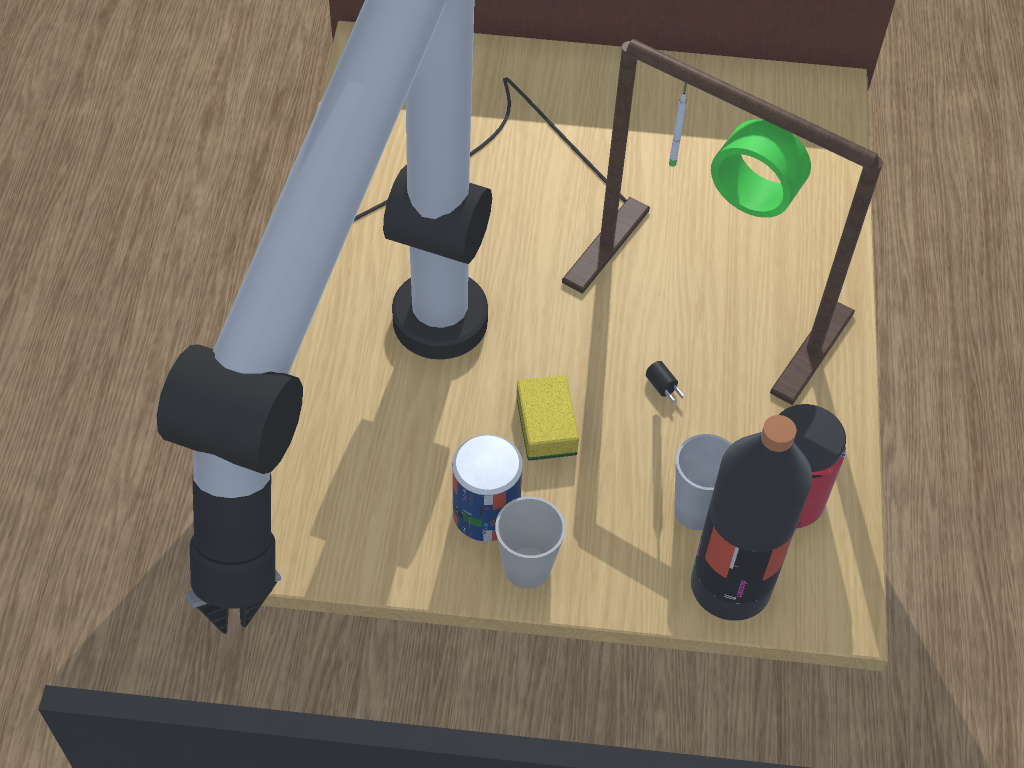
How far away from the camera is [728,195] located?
1660 mm

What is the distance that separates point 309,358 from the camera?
183.0 cm

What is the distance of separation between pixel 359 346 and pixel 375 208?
0.692 ft

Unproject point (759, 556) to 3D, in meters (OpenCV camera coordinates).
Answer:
(0.244, 0.170, 1.533)

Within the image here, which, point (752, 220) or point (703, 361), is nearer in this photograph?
point (703, 361)

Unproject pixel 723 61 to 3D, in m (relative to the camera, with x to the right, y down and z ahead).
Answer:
(0.289, -0.441, 2.124)

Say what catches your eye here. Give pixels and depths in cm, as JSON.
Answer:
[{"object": "bottle", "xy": [751, 521], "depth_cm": 148.0}, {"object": "cup", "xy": [701, 471], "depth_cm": 170.6}]

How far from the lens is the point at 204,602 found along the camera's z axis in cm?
140.9

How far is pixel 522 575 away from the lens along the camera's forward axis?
163.5cm

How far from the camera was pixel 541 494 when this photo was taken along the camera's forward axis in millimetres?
1734

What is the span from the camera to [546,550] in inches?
66.03

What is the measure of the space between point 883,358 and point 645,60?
130.2 cm

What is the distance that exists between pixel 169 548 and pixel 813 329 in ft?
4.000

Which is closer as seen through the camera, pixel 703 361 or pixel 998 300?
pixel 703 361

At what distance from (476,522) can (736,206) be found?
0.438m

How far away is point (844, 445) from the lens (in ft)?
5.324

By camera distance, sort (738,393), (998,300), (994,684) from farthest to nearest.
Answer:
(998,300), (994,684), (738,393)

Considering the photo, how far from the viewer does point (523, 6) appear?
2.094 m
